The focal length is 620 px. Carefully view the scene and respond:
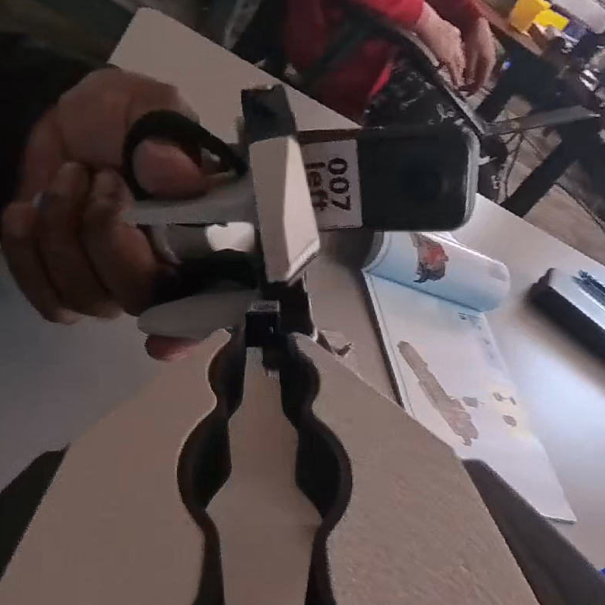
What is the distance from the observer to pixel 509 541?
0.08 metres

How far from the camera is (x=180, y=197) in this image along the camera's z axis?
0.20 m

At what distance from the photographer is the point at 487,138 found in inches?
57.66

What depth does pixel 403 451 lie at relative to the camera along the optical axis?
96 mm

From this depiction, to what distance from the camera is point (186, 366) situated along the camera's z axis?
11.6 cm

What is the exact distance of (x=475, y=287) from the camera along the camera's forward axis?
514 millimetres
